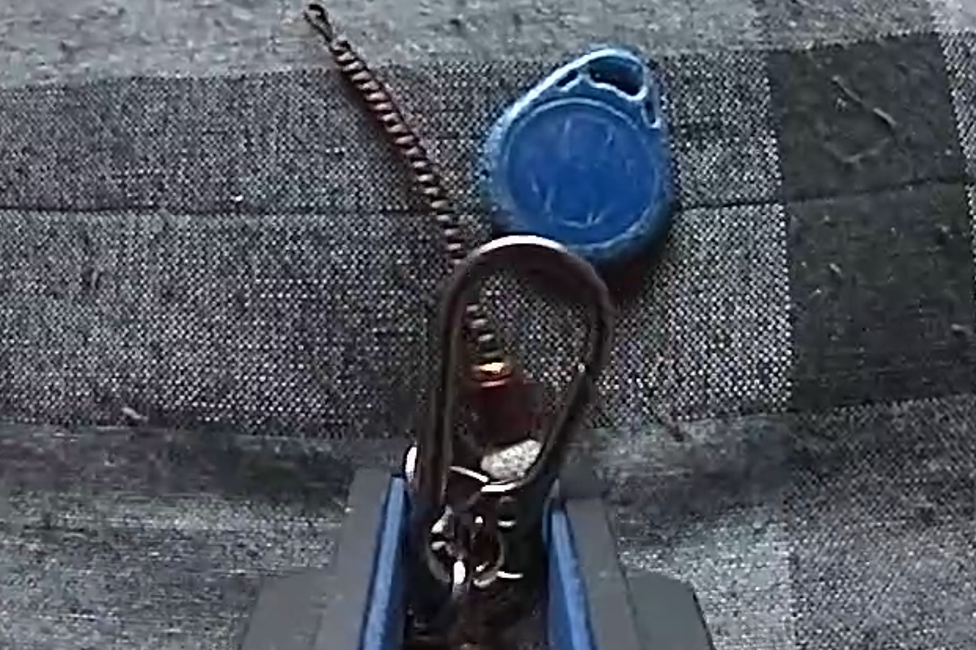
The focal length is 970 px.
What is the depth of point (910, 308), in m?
0.126
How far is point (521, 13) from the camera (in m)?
0.140
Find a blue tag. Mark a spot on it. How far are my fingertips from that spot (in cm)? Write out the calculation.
Where the fingertips would meet: pixel (482, 517), depth ~ 12.9 cm
Blue tag: pixel (583, 167), depth ~ 13.3 cm
Forward = object depth - fingertip depth = 13.3 - 12.9 = 0.4 cm
Right of the fingertips ~ 1.4 cm
Down from the fingertips ~ -4.8 cm
Distance = sqrt(forward**2 + right**2 + down**2) = sqrt(0.4**2 + 1.4**2 + (-4.8)**2) = 5.0 cm
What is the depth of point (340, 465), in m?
0.127
